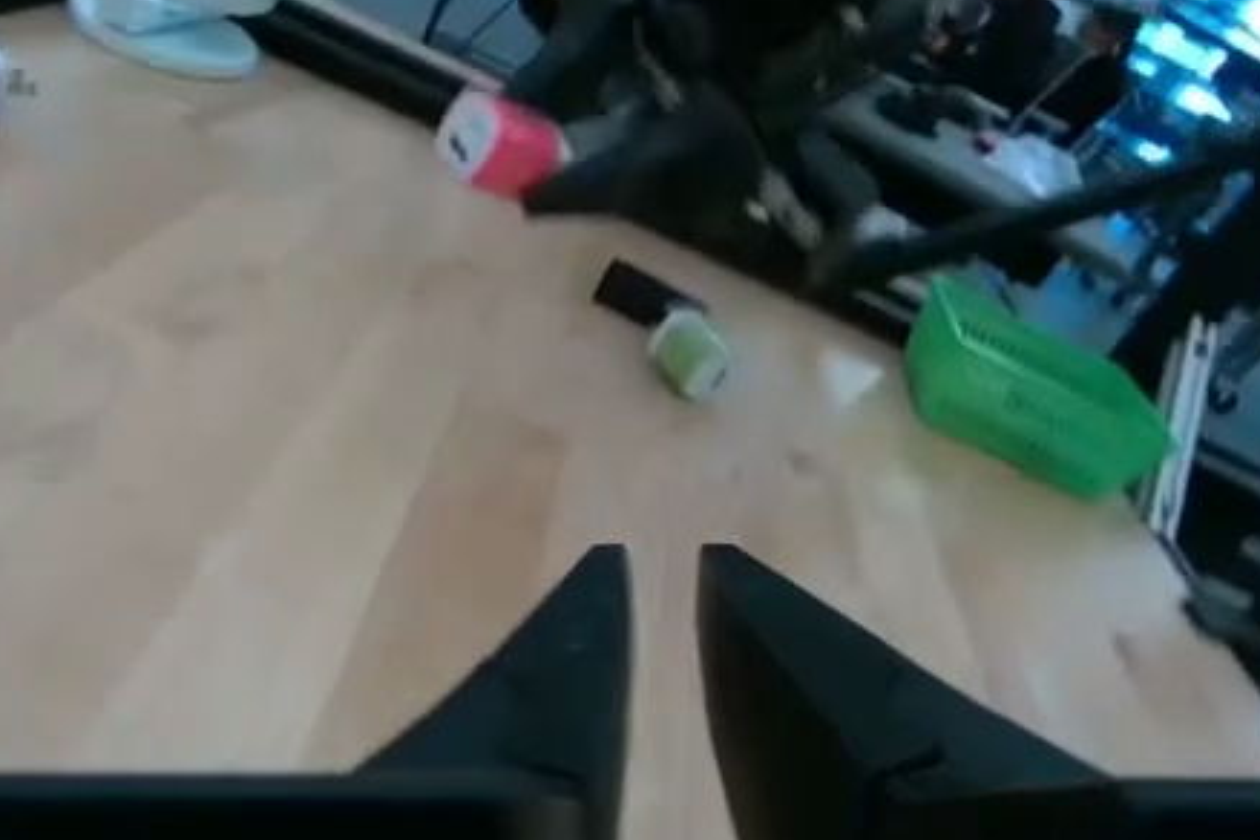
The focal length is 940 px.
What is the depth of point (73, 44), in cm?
48.4
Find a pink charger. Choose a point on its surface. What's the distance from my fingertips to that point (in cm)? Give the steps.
Where the fingertips would meet: at (657, 575), depth ≈ 11.0 cm
Pink charger: at (501, 148), depth ≈ 30.7 cm
Ahead = object depth - fingertip depth = 30.7 - 11.0 = 19.7 cm
Right of the fingertips ≈ -3.3 cm
Down from the fingertips ≈ -10.6 cm
Straight-line distance = √(ahead² + right² + down²) = √(19.7² + (-3.3)² + (-10.6)²) = 22.6 cm
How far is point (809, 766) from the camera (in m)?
0.069
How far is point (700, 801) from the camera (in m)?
0.266
